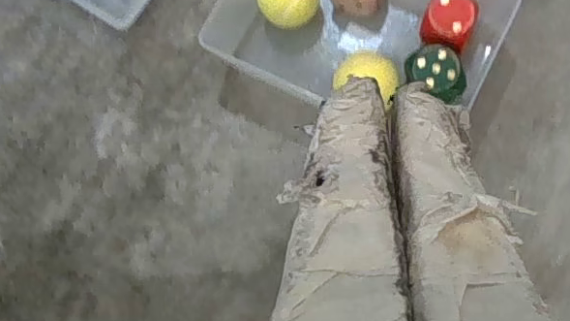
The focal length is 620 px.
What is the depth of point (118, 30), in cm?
69.5
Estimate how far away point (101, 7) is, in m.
0.702
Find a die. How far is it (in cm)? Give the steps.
Pixel: (448, 23)
Edge pixels: (425, 11), (473, 26)
Apparent span = √((473 - 425)² + (26 - 11)²) = 50 px
True span ≈ 4.9 cm
Depth = focal length · true span / apparent span = 620 · 4.9 / 50 = 60.8 cm
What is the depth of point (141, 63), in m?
0.683
